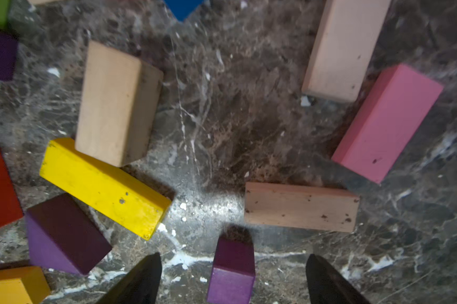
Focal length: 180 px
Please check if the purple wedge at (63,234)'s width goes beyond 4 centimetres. yes
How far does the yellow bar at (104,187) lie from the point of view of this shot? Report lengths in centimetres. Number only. 12.8
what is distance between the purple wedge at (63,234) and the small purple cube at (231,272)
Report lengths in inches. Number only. 5.0
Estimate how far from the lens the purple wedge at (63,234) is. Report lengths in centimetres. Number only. 13.3
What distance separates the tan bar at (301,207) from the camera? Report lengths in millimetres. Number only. 122
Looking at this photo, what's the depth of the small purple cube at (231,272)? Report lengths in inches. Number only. 4.6
